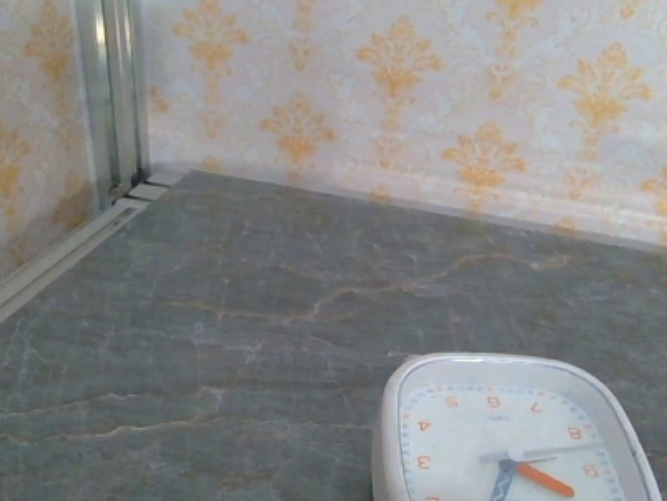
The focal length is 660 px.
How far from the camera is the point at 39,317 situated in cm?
34.2

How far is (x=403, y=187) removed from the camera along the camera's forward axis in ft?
1.651

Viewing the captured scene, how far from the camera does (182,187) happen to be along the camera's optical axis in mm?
499

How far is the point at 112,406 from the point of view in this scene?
285 mm

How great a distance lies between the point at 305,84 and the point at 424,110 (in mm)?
90

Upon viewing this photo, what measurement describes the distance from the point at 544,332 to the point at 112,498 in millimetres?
239

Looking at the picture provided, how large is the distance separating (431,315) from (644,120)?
214mm

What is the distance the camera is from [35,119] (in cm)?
44.8

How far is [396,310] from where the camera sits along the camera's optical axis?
0.369 m

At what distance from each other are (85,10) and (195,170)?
0.140 m

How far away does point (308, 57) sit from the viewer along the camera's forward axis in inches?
19.06

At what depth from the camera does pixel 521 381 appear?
10.00 inches

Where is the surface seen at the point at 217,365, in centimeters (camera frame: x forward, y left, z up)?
(31.5, 5.7, -5.6)

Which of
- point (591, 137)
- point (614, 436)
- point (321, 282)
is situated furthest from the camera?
point (591, 137)

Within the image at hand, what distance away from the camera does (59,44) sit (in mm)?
458

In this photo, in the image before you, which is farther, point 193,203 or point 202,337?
point 193,203

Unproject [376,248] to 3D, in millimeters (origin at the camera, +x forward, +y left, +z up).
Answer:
(435, -29, 1)

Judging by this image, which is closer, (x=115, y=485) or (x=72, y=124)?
(x=115, y=485)

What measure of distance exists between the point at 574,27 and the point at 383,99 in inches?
5.30

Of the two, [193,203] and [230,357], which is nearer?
[230,357]

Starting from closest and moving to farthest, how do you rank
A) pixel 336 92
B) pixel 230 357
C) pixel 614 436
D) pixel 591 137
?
1. pixel 614 436
2. pixel 230 357
3. pixel 591 137
4. pixel 336 92

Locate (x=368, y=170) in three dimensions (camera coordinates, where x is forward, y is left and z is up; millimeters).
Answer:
(505, -27, 60)

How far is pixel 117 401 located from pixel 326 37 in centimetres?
30.2
